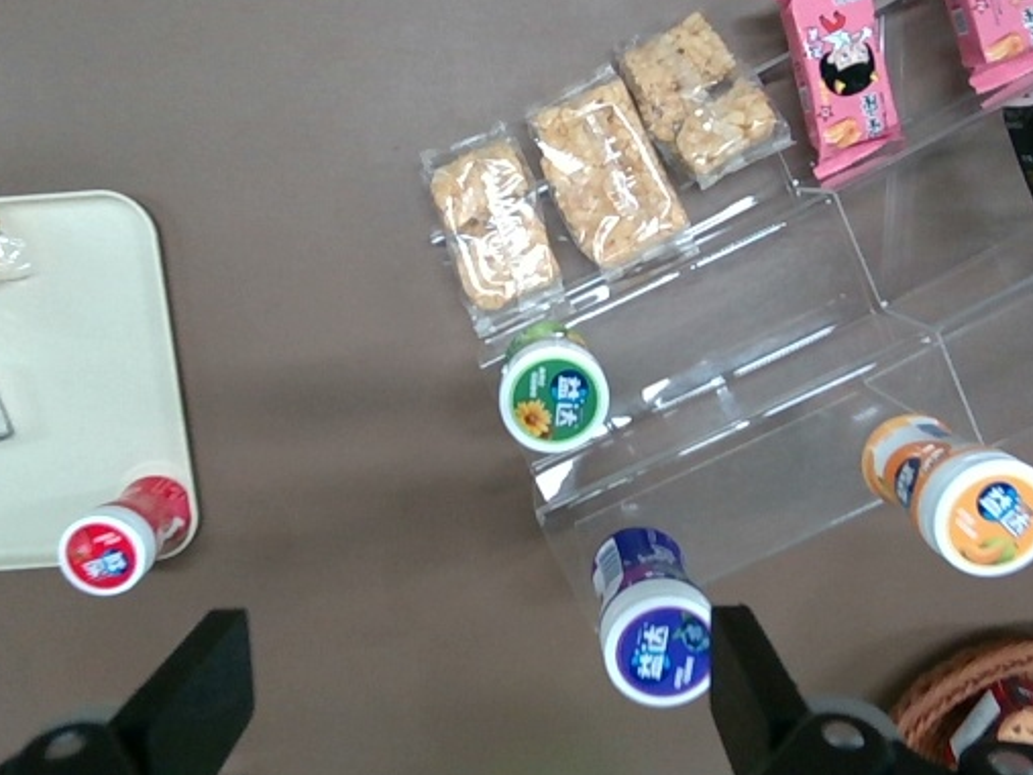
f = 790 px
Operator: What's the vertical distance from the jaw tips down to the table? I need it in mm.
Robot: The drop is 409 millimetres.
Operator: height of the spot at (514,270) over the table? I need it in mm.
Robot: Its height is 58 millimetres.
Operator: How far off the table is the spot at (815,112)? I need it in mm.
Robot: It's 66 millimetres up.
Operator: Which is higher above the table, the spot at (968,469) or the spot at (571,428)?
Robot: It's the spot at (968,469).
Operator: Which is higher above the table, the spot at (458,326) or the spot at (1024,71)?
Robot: It's the spot at (1024,71).
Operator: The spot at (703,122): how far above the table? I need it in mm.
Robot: Its height is 53 millimetres.
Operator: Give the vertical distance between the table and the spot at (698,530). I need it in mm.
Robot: It's 0 millimetres up.
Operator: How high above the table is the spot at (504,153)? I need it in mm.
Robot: It's 46 millimetres up.
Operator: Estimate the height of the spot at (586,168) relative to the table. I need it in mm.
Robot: Its height is 44 millimetres.
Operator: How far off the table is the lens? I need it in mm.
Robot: The camera is at 553 millimetres.
